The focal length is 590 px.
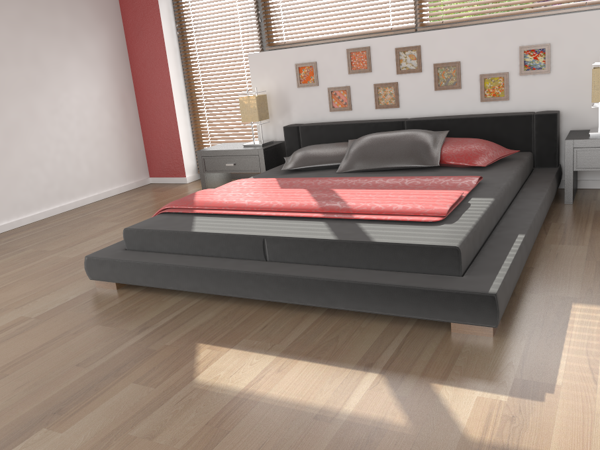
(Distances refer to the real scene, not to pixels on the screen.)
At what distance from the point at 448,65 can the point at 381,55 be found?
0.54 m

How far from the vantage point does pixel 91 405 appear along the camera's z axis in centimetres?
208

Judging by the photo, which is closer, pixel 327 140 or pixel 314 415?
pixel 314 415

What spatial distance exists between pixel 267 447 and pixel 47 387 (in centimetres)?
99

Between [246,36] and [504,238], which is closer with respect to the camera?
[504,238]

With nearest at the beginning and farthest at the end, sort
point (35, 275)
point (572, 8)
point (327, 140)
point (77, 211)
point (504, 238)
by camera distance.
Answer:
point (504, 238) → point (35, 275) → point (572, 8) → point (327, 140) → point (77, 211)

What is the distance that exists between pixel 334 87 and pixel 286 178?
131cm

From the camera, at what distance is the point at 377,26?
482 centimetres

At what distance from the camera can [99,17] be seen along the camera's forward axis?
18.3 feet

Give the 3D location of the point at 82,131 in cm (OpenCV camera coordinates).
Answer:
(-203, -88, 546)

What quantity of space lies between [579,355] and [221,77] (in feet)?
14.6

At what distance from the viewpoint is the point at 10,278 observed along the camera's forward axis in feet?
11.7

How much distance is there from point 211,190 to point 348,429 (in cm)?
219

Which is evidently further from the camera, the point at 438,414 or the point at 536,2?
the point at 536,2

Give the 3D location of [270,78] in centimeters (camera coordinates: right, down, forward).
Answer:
(-26, -128, 512)

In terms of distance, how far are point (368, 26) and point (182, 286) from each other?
3.01 metres

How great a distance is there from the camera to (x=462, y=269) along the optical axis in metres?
2.37

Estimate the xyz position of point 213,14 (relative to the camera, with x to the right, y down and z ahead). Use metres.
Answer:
(-0.83, -2.02, 5.60)

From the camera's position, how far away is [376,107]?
4.73 metres

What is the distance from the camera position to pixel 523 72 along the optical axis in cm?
415

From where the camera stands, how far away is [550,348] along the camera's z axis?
212cm

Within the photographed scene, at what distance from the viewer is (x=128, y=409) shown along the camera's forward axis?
2.03 meters

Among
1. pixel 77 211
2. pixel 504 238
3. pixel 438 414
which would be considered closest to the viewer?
pixel 438 414
